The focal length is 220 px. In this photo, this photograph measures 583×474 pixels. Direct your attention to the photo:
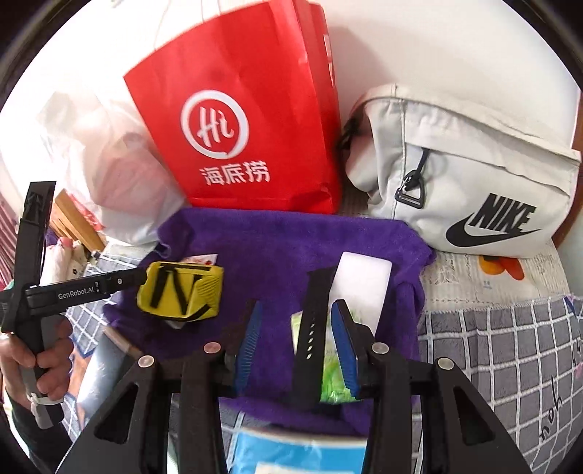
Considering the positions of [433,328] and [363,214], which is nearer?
[433,328]

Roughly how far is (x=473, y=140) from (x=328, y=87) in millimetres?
156

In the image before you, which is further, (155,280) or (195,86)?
(155,280)

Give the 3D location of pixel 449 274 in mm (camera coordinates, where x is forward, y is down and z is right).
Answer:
(213, 31, 176)

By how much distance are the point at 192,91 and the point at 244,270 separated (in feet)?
0.701

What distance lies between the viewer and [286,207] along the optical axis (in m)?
0.270

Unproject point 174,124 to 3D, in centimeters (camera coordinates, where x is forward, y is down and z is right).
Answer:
(20.6, -14.4, -14.2)

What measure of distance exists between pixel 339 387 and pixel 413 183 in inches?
7.80

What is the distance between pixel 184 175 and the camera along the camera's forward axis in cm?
27.3

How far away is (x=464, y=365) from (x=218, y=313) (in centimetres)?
26.3

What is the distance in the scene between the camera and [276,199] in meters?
0.265

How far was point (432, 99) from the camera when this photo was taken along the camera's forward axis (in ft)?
0.464

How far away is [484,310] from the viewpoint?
6.80 inches

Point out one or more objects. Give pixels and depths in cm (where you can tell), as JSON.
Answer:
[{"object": "black strap", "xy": [313, 328]}, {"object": "green packet", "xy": [333, 376], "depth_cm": 14.6}]

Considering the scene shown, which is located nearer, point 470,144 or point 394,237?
point 470,144

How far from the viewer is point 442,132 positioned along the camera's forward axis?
0.504ft

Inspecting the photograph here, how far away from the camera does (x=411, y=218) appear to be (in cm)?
21.6

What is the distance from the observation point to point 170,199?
32.0 cm
